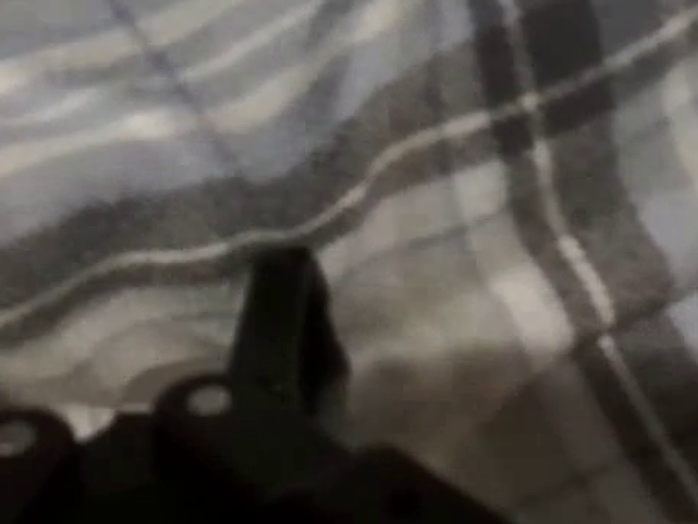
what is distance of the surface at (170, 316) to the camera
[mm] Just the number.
157
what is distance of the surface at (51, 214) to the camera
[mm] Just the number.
149
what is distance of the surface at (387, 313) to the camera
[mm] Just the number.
152
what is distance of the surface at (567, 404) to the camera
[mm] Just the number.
150
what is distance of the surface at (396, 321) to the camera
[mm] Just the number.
152
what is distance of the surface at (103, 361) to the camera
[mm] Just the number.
158
